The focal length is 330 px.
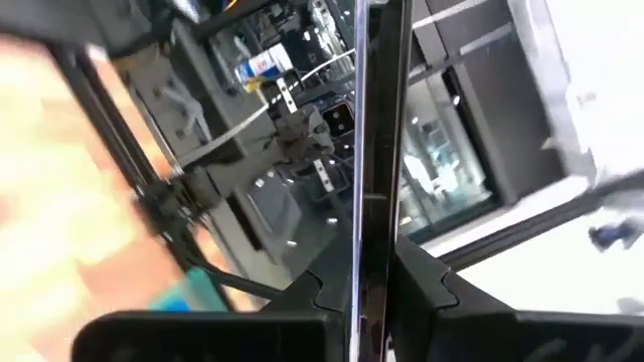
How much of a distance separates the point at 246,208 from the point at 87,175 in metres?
0.499

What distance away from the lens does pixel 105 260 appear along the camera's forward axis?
0.525 metres

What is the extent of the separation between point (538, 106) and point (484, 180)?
92.8cm

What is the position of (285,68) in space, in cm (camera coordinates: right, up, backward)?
(-15.9, 46.3, -130.0)

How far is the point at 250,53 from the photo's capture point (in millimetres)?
1309

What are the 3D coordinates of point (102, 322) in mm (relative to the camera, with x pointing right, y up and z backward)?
(-25, -15, -36)

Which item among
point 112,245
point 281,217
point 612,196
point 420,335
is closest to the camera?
point 420,335

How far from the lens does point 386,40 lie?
0.067 metres

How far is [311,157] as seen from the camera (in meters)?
0.458

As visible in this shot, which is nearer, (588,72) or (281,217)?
(281,217)

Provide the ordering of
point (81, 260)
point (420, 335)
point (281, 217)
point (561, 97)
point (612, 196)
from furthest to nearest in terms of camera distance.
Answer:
point (561, 97)
point (281, 217)
point (612, 196)
point (81, 260)
point (420, 335)

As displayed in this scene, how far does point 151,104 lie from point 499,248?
274.7 centimetres

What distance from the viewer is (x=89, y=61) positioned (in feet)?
2.233

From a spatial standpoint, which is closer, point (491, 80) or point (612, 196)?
point (612, 196)

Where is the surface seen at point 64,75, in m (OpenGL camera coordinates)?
(-0.502, 0.210, -0.622)

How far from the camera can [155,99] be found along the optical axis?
106.14 inches

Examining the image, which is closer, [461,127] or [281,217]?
[281,217]

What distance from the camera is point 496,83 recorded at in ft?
10.756

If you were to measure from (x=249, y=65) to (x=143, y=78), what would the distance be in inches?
72.55

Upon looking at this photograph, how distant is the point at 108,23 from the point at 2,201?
9.113 feet

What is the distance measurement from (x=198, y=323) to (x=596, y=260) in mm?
3660

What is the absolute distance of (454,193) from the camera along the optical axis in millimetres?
3743

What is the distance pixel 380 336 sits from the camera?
0.083m
